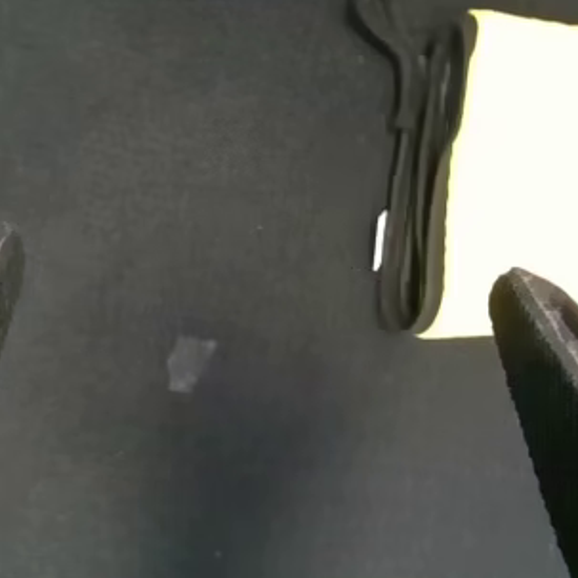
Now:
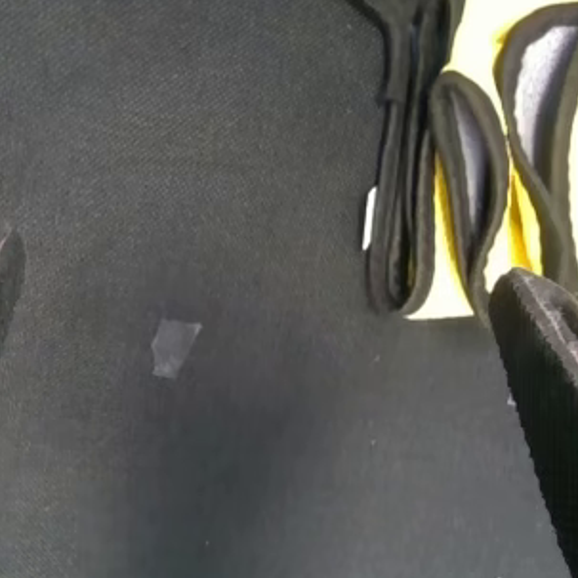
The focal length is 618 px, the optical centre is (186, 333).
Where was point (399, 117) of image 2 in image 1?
[410, 143]
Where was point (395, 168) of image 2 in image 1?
[406, 192]
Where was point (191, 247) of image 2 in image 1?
[207, 267]
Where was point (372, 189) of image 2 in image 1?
[383, 214]
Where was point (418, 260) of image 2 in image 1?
[428, 279]
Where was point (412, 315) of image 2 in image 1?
[423, 334]
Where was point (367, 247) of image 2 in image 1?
[377, 269]
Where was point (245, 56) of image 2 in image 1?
[260, 87]
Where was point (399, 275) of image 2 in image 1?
[410, 295]
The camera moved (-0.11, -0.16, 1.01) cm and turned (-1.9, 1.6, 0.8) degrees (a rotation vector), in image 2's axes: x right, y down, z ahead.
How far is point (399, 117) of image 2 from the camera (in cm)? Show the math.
Same point in image 1: (410, 143)
Lens distortion: small
Without the rotation = (410, 143) rotated by (1.9, -1.6, -0.8) degrees = (390, 119)
Disparity in x = 390 - 399 = -9 px, too small to triangulate
Depth ≈ 27.0 cm
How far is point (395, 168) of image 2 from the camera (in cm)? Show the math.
Same point in image 1: (406, 192)
Lens distortion: small
Without the rotation = (406, 192) rotated by (1.9, -1.6, -0.8) degrees = (386, 169)
Disparity in x = 386 - 395 = -9 px, too small to triangulate
Depth ≈ 27.5 cm
